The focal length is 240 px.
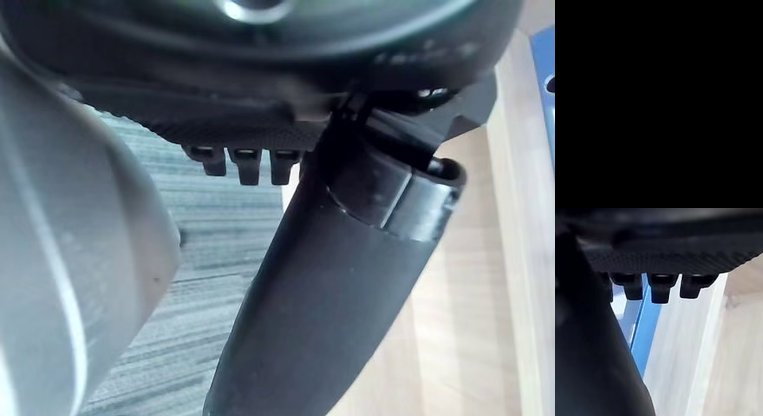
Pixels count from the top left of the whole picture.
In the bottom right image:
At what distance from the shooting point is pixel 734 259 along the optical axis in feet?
0.231

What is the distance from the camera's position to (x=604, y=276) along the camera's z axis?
10.3 cm

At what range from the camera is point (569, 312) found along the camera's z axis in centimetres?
4.7

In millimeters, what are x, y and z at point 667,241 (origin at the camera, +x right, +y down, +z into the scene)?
(2, -16, 55)

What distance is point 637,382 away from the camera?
0.197 feet

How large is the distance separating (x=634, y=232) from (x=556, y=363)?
0.032 metres

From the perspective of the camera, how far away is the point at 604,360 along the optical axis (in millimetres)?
52

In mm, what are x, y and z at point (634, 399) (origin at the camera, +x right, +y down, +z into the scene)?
(-6, 22, 57)

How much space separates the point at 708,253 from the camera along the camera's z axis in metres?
0.063

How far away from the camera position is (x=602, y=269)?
0.077 metres

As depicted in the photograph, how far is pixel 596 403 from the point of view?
2.03 inches

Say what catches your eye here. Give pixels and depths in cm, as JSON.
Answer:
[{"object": "thumbs", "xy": [568, 400], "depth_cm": 4.9}]
